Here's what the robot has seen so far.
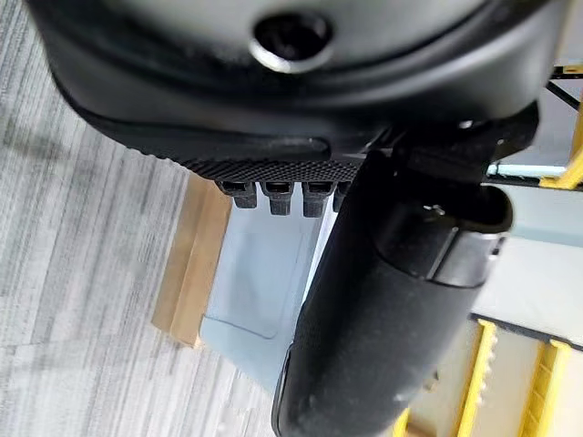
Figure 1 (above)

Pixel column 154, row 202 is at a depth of 27.6 in.
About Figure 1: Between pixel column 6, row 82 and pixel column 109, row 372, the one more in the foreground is pixel column 6, row 82.
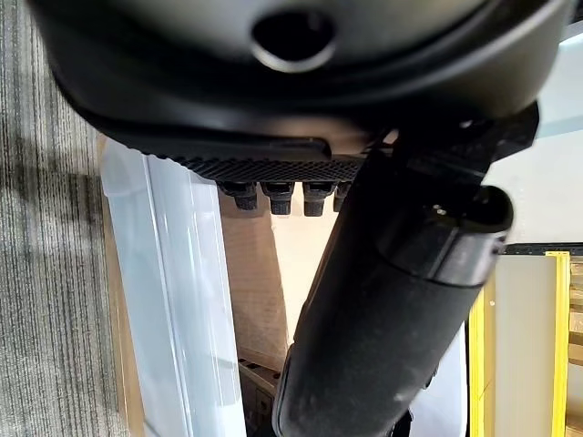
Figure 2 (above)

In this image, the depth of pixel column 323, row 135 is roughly 2.4 in.
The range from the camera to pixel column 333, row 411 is 3.3 in.
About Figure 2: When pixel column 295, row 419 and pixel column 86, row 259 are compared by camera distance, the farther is pixel column 86, row 259.
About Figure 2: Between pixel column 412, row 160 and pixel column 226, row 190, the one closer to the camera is pixel column 412, row 160.
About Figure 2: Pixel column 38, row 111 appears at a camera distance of 16.4 in.
